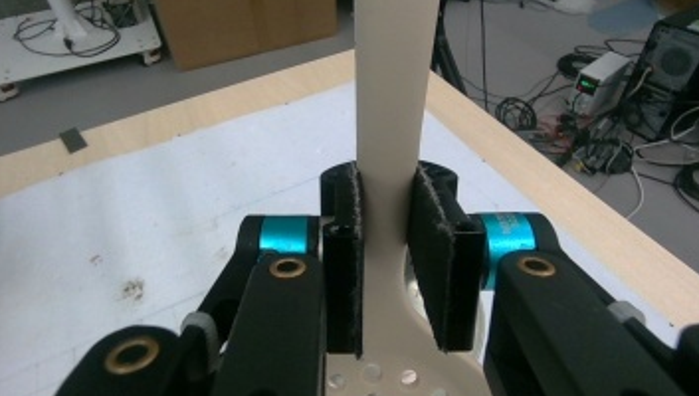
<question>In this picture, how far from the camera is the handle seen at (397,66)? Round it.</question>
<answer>0.08 meters</answer>
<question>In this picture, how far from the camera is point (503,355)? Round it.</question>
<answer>0.07 meters</answer>
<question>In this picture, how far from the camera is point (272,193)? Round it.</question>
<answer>0.40 meters</answer>
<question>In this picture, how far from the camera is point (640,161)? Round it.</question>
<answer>1.38 meters</answer>
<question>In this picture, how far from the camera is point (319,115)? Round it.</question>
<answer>0.48 meters</answer>
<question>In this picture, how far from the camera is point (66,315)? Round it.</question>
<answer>0.32 meters</answer>
